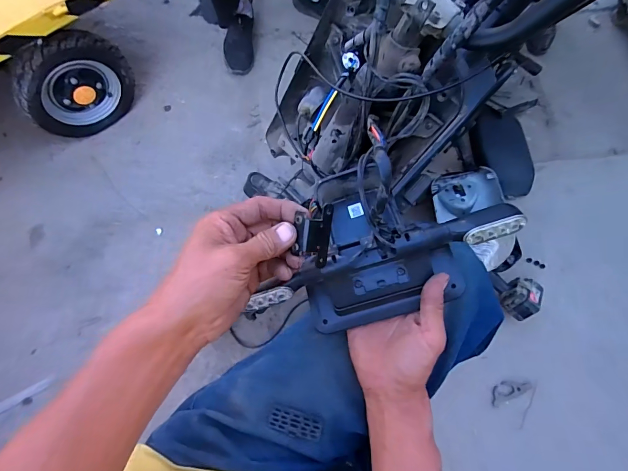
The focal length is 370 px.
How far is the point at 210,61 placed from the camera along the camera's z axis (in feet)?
4.192

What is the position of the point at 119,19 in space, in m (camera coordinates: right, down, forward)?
(-0.692, -0.768, 1.319)

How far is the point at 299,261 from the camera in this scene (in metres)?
0.329

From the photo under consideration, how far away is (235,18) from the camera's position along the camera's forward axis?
3.949 feet

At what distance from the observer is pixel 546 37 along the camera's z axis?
1.269 meters

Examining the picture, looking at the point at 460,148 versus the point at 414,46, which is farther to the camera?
the point at 460,148

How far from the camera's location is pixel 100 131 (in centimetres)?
118.2

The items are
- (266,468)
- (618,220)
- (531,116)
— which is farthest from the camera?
(531,116)

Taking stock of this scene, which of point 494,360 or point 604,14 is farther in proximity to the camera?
point 604,14

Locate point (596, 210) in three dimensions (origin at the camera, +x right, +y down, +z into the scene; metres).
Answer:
(0.834, -0.074, 1.098)

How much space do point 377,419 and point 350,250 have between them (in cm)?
16.9

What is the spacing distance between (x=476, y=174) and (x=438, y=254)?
0.759 m

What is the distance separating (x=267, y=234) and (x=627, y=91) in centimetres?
143.6

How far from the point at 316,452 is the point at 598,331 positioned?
1002 mm

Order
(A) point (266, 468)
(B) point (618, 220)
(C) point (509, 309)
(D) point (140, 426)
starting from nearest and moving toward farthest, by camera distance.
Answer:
(D) point (140, 426)
(A) point (266, 468)
(C) point (509, 309)
(B) point (618, 220)

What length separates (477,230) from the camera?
349mm

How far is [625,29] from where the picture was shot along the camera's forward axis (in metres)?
1.213

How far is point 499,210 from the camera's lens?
1.151 feet

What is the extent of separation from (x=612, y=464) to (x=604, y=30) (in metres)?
1.308

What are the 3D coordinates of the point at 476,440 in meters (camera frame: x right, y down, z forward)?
(0.412, 0.518, 0.939)

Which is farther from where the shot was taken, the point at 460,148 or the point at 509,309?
the point at 460,148

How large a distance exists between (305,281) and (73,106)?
1.067 meters

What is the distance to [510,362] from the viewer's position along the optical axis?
3.196ft
